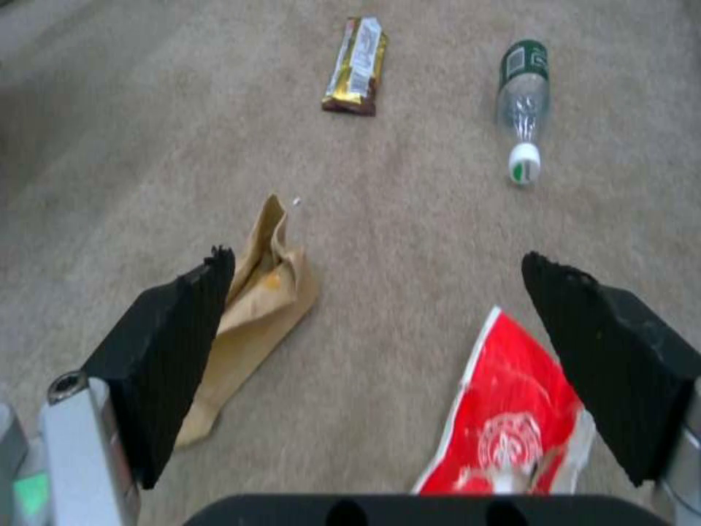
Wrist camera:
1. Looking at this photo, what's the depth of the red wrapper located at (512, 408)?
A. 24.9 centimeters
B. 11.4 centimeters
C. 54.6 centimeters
A.
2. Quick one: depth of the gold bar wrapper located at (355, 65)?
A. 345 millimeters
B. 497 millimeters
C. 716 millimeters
B.
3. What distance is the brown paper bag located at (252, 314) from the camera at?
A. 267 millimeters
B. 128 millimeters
A.
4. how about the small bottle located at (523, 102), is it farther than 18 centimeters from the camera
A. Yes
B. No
A.
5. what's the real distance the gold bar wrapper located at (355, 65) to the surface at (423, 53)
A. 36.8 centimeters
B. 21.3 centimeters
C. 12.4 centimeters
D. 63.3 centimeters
C.
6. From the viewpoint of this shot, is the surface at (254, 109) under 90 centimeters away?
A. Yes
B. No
A.
